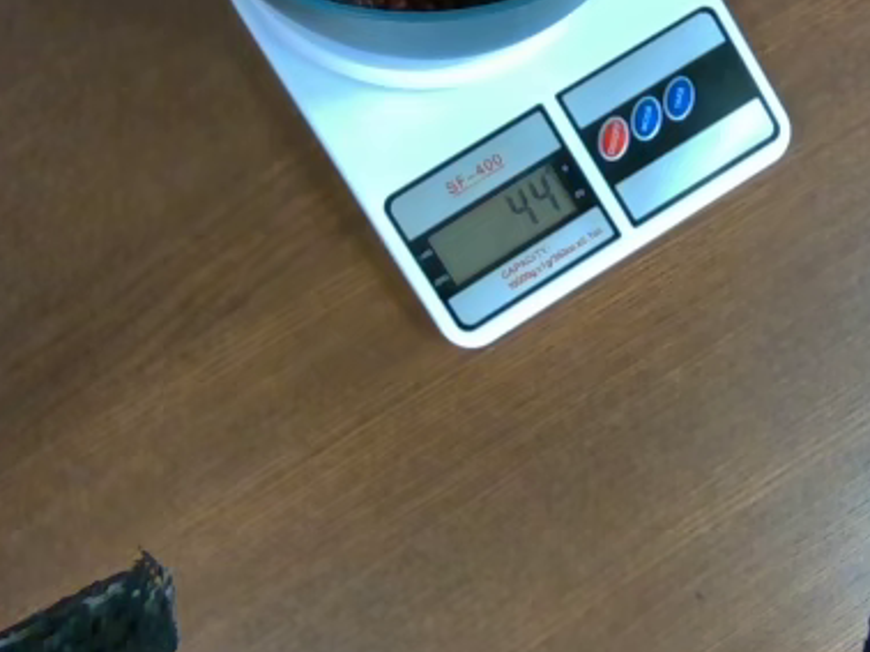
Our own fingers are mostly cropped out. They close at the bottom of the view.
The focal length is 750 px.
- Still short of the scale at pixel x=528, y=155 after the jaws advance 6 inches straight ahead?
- yep
